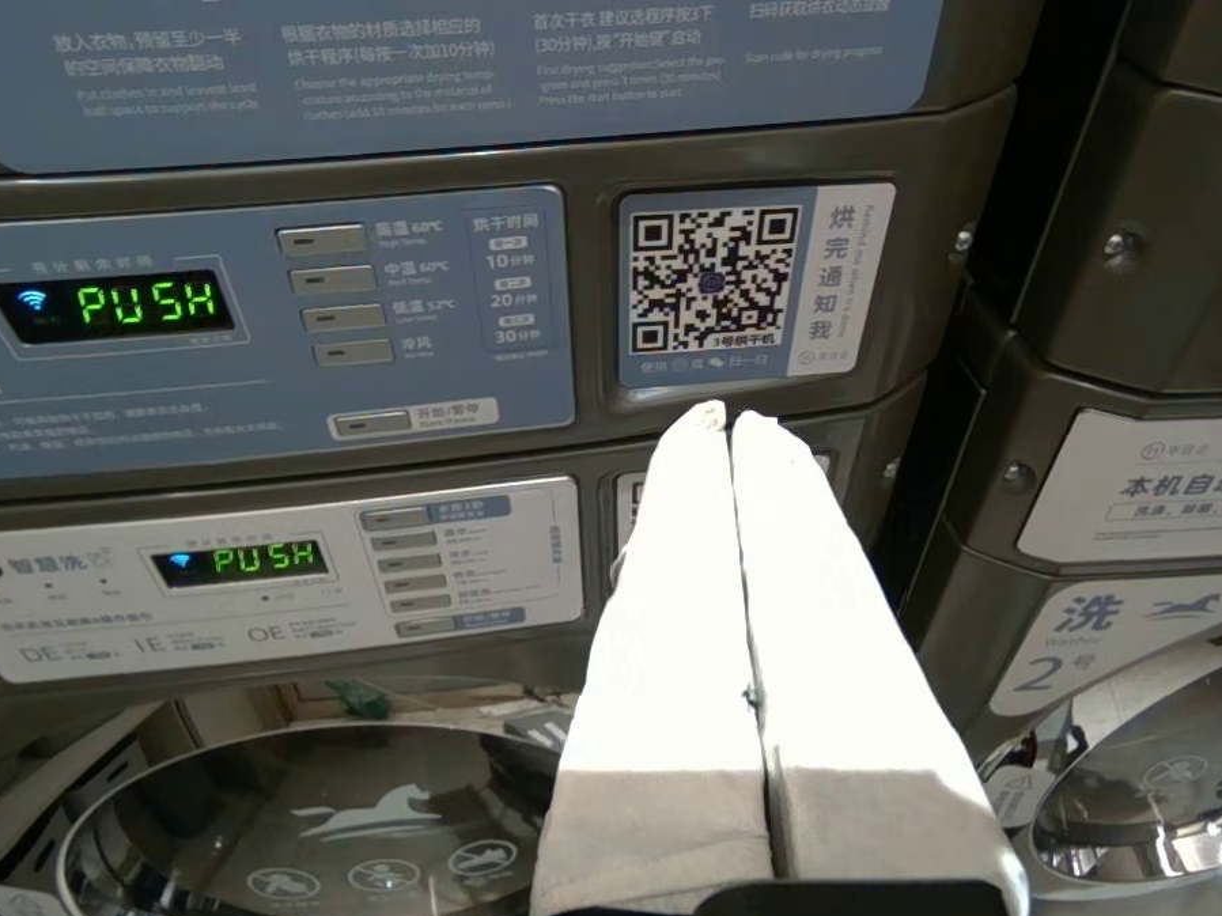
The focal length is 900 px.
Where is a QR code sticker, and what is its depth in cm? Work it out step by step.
Location: (708, 256)
Edge pixels: (629, 282), (791, 278)
Size in the image = sqrt((791 - 629)^2 + (282 - 278)^2) = 162 px
Real size: about 6.2 cm
Distance from the camera = focal length * real size / size in the image = 900 * 6.2 / 162 = 34.4 cm
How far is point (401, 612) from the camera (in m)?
0.439
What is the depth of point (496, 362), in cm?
33.9
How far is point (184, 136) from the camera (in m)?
0.261
